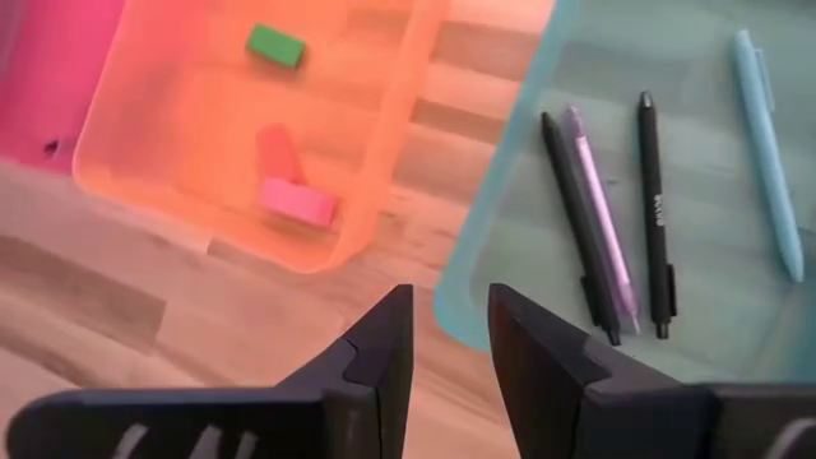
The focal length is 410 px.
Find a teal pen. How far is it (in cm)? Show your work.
Position in the image: (752, 70)
Edge pixels: (744, 29), (794, 279)
Span in the image = sqrt((794 - 744)**2 + (279 - 29)**2) = 255 px
True span ~ 14.8 cm
Depth = focal length * true span / span in the image = 410 * 14.8 / 255 = 23.8 cm
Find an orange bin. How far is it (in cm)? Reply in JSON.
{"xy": [191, 93], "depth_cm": 31.9}
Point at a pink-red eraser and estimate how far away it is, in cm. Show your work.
Position in the image: (307, 204)
Edge pixels: (261, 189), (332, 213)
Span in the image = sqrt((332 - 261)**2 + (213 - 189)**2) = 75 px
True span ~ 5.3 cm
Depth = focal length * true span / span in the image = 410 * 5.3 / 75 = 29.0 cm
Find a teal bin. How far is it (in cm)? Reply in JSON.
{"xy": [625, 46], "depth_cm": 25.8}
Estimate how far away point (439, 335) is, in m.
0.27
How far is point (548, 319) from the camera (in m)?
0.08
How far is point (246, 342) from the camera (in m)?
0.30
